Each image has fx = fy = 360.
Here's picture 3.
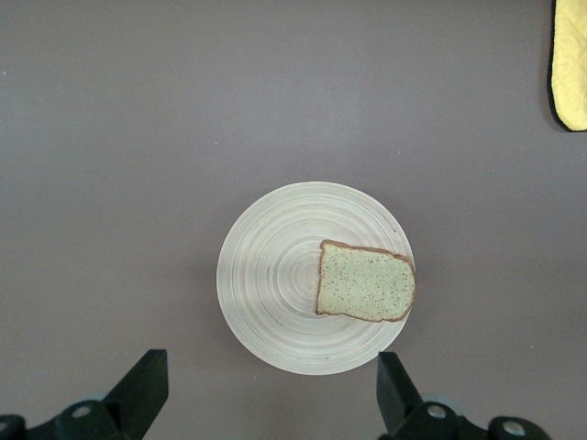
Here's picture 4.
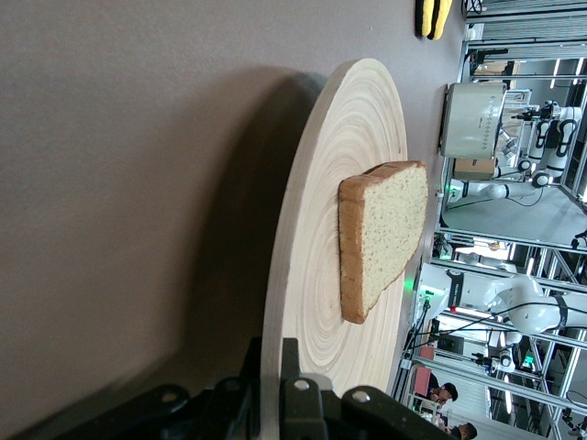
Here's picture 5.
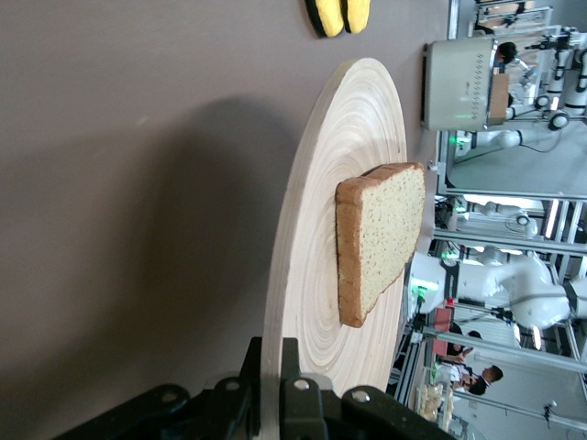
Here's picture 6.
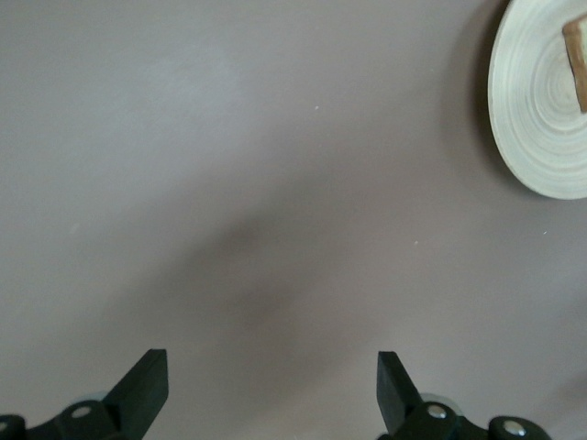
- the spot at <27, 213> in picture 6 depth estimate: 0.340m
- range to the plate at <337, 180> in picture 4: 0.229m
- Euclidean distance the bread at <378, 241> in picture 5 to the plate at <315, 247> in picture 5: 0.074m
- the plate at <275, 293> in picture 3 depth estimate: 0.558m
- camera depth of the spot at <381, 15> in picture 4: 0.343m
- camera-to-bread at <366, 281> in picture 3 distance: 0.521m
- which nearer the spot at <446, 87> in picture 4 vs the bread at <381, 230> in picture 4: the bread at <381, 230> in picture 4
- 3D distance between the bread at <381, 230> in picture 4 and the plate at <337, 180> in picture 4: 0.065m
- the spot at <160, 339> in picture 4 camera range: 0.132m
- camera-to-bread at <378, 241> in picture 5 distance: 0.270m
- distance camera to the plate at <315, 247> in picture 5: 0.216m
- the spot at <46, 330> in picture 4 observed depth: 0.092m
